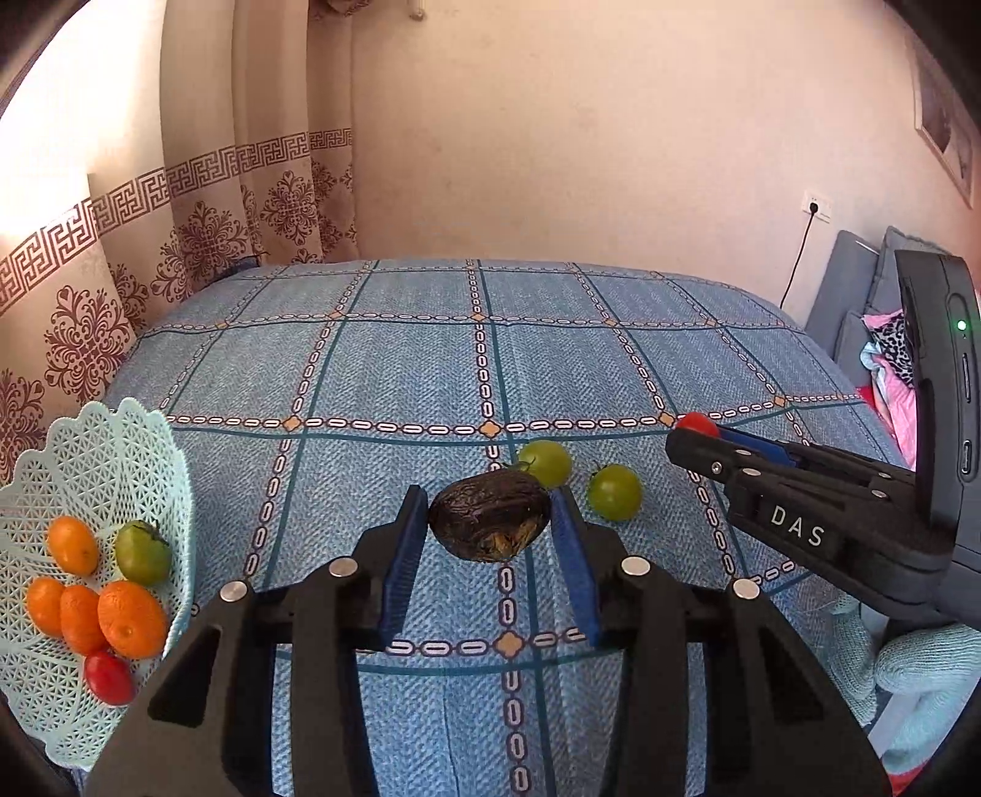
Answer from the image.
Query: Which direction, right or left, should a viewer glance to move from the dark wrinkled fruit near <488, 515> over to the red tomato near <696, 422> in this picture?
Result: right
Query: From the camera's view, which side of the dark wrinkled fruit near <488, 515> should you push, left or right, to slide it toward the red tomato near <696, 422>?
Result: left
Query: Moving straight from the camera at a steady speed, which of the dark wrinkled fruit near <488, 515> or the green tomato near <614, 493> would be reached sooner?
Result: the dark wrinkled fruit
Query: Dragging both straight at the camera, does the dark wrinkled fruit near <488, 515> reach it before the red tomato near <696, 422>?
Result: yes
